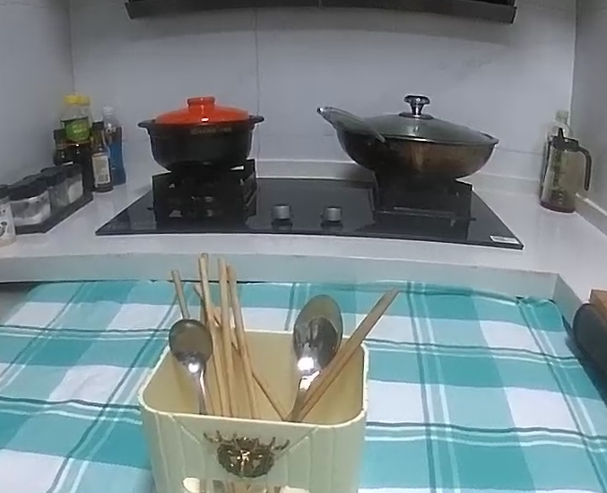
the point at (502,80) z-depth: 127 cm
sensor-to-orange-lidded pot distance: 103 cm
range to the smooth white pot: not in this picture
